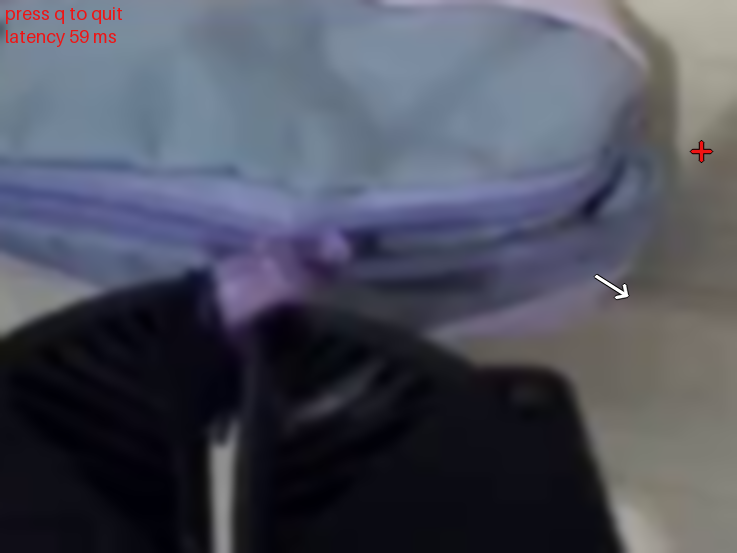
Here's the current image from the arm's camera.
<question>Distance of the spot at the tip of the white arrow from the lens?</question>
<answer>31.8 cm</answer>
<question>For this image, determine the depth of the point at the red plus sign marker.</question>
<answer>30.7 cm</answer>
